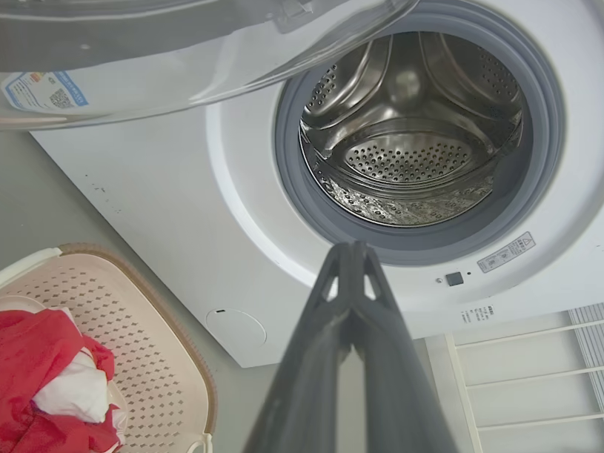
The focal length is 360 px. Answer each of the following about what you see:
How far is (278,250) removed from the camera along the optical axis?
0.560 metres

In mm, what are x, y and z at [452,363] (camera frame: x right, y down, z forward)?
(832, 768, 1914)

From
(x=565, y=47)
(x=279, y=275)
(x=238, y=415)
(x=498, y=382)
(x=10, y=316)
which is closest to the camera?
(x=565, y=47)

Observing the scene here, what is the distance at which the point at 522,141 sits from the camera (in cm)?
40.4

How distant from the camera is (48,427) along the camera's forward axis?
402 millimetres

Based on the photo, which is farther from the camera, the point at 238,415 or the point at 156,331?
the point at 238,415

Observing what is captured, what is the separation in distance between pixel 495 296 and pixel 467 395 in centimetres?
167.2

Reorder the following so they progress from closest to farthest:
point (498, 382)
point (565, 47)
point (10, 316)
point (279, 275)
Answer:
point (565, 47), point (10, 316), point (279, 275), point (498, 382)

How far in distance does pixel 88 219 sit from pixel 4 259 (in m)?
0.129

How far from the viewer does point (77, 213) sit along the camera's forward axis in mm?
591

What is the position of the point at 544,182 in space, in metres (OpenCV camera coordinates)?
(0.290, -0.053, 0.398)

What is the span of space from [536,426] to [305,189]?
1.960 metres

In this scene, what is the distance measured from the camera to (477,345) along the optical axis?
181.5cm

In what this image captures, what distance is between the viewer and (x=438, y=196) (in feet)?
1.654

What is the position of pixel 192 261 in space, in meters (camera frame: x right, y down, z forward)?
(-0.172, 0.055, 0.607)

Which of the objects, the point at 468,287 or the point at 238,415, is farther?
the point at 238,415

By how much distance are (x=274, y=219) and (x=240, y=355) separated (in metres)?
0.326

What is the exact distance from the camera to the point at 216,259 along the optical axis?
59.0cm

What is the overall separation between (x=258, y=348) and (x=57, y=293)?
0.334 meters

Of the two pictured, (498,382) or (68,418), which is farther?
(498,382)

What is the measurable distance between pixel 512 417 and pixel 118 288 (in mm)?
2021

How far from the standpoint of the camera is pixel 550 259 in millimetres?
443

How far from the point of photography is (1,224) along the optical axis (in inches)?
19.91
